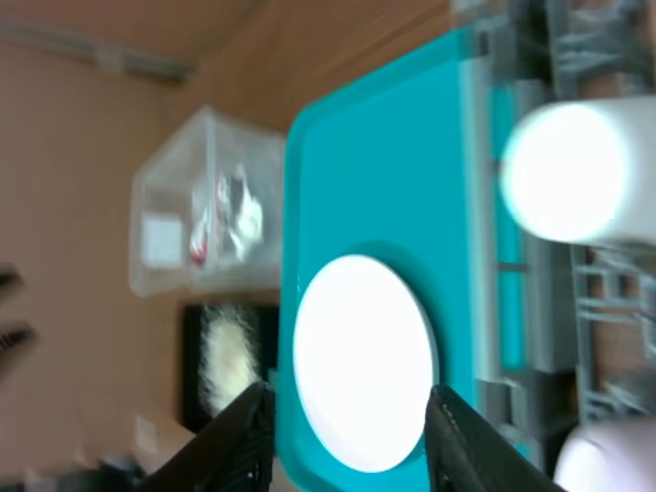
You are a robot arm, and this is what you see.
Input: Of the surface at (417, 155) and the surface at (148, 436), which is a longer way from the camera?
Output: the surface at (148, 436)
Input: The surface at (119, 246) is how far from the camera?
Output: about 39.7 inches
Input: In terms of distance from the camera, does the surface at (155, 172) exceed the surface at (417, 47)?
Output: yes
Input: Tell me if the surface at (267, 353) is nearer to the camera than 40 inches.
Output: yes
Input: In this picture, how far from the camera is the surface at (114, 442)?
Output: about 38.1 inches
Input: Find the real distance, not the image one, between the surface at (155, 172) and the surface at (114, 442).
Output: about 24.4 inches
